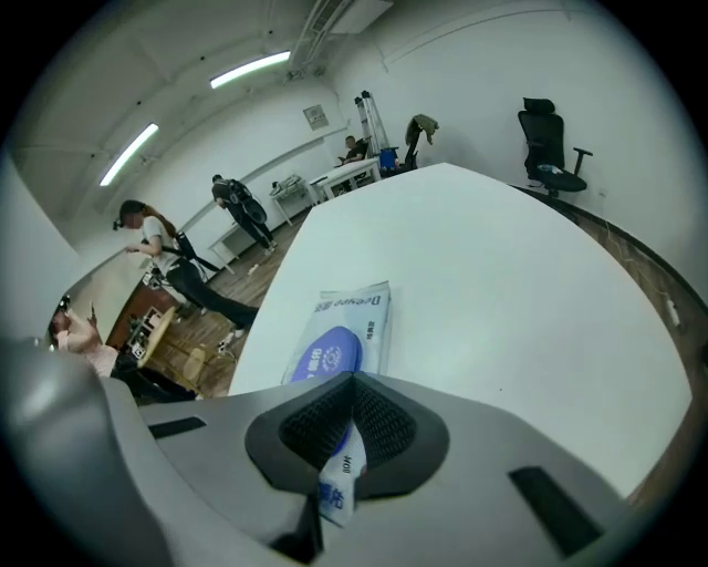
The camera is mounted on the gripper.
The distance from the camera to the point at [300, 270] comes out to 35.2 centimeters.
Depth-wise, the point at [436, 205] exceeds the point at [464, 388] by 22.3 centimeters.
The nearer to the camera, of the point at [395, 166] and the point at [447, 288], is the point at [447, 288].
From the point at [300, 270] to the point at [333, 164] it is 432.5 centimeters.
The depth of the point at [436, 268] is 22.7 centimeters.
